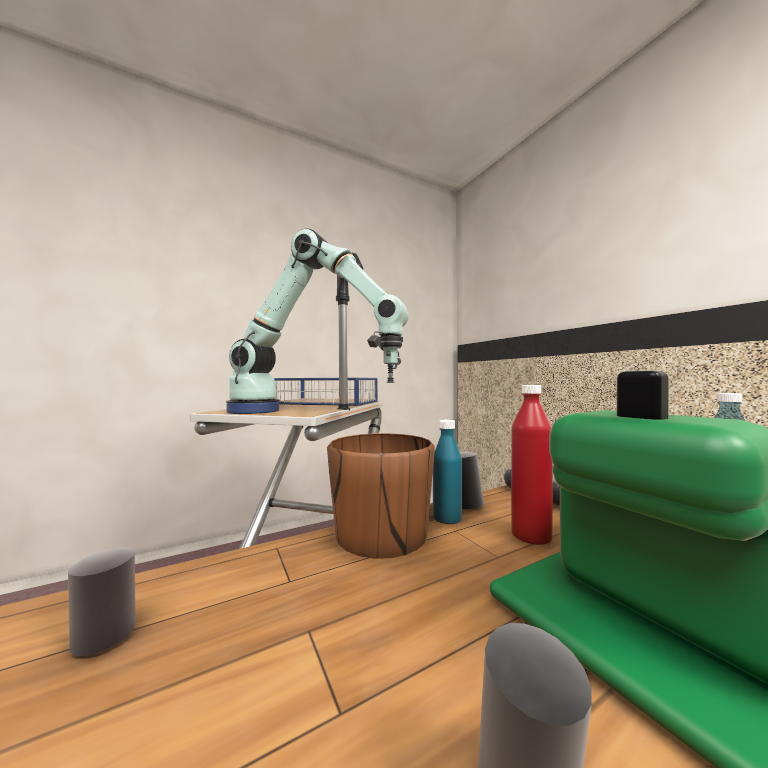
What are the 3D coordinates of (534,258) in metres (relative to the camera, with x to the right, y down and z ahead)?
(1.167, -0.973, 2.436)

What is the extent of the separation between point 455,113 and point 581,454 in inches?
109.85

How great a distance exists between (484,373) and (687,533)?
254.4 centimetres

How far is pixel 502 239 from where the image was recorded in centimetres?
270.1

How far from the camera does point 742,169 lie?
1.479 m

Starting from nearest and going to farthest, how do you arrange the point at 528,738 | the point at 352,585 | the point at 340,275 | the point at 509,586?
1. the point at 528,738
2. the point at 509,586
3. the point at 352,585
4. the point at 340,275

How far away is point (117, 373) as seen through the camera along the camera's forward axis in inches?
75.86

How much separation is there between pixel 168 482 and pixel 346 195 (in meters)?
2.544

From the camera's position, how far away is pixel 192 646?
36.9 centimetres

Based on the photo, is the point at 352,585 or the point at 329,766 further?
the point at 352,585

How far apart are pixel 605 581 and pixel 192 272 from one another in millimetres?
2526

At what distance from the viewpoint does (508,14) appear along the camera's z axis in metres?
1.644

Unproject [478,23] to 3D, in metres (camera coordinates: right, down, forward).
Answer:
(0.507, -1.933, 1.685)

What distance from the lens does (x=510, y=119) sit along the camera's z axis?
2.309 m

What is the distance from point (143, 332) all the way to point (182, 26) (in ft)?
5.522

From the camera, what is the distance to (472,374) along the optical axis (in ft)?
9.583

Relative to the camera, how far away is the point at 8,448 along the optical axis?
5.606 ft

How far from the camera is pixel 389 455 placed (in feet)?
1.751

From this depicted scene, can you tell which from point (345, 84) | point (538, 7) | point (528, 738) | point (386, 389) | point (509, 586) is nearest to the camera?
point (528, 738)

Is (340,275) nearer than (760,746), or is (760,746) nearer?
(760,746)

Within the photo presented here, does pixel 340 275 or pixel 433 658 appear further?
pixel 340 275

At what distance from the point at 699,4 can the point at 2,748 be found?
3.250 m

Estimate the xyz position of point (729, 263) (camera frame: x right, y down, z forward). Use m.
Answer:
(1.671, -0.583, 1.520)
